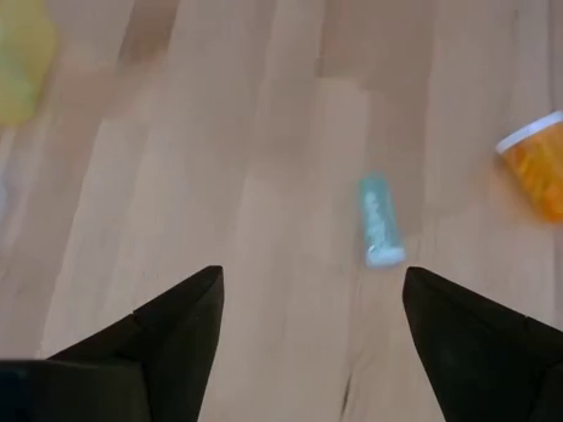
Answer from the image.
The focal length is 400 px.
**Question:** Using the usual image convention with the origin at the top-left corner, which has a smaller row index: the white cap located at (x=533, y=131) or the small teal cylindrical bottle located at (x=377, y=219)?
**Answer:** the white cap

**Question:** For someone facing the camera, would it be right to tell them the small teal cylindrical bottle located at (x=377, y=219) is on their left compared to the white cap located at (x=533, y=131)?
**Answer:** no

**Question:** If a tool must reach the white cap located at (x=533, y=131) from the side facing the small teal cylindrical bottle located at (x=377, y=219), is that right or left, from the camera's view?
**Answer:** left

